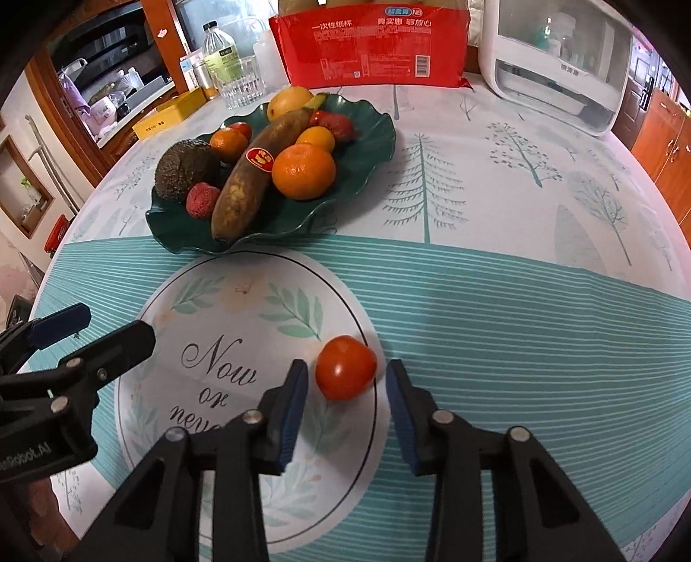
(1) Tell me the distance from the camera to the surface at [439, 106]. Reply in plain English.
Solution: I'd estimate 257 millimeters.
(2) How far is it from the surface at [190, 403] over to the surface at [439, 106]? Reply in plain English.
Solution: It's about 393 millimeters.
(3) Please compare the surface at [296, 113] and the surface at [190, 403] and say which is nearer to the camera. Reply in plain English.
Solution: The surface at [190, 403] is closer.
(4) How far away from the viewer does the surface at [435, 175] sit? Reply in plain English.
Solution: Maybe 191 millimeters.
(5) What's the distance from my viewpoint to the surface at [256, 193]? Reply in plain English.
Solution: It's roughly 161 millimeters from the lens.
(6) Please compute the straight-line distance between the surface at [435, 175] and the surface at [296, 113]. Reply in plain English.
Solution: They're about 127 millimeters apart.
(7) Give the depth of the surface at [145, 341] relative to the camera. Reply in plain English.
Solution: Roughly 96 millimeters from the viewpoint.
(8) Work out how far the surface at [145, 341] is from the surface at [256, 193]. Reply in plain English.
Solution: Estimated: 116 millimeters.
